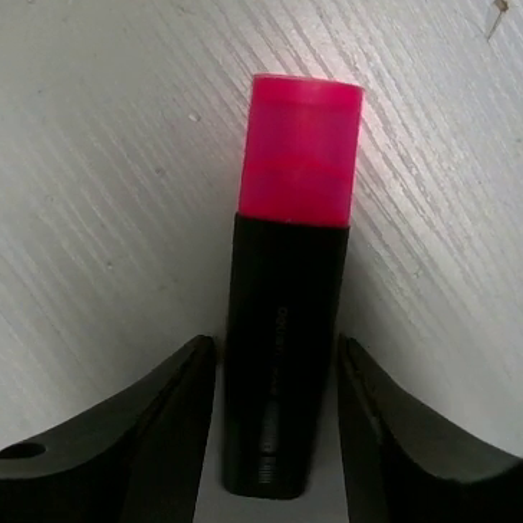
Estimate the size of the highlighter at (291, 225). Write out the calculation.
Real size ≈ 10.5 cm
Edge pixels: (263, 497), (307, 77)
Size in pixels = √((307 - 263)² + (497 - 77)²) = 422 px
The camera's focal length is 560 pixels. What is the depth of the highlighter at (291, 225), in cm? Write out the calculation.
Distance from the camera = focal length · real size / size in pixels = 560 · 10.5 / 422 = 13.9 cm
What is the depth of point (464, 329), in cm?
15.0
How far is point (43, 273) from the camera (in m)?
0.146
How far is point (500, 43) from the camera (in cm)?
13.6
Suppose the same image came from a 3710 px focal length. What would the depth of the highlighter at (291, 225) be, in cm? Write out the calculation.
Distance from the camera = focal length · real size / size in pixels = 3710 · 10.5 / 422 = 92.3 cm
